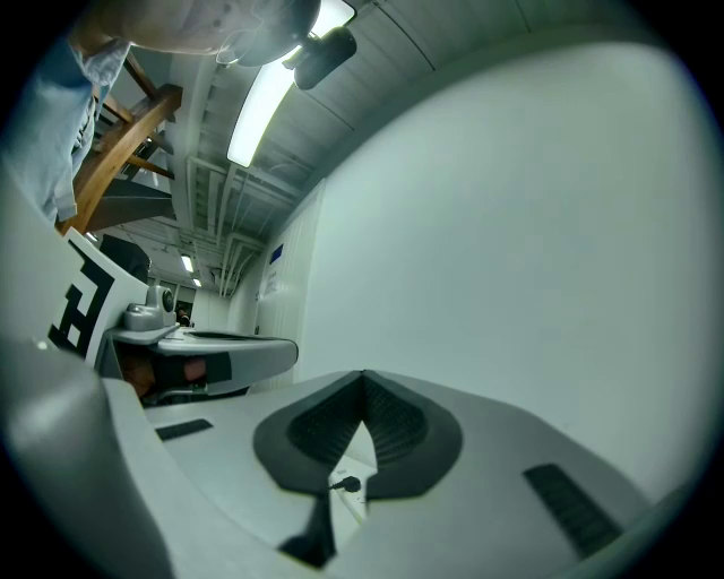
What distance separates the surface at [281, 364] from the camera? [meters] roughly 0.132 meters
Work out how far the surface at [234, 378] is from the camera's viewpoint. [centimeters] roughly 9.8 centimeters
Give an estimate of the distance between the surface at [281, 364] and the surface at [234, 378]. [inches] roughly 1.6 inches
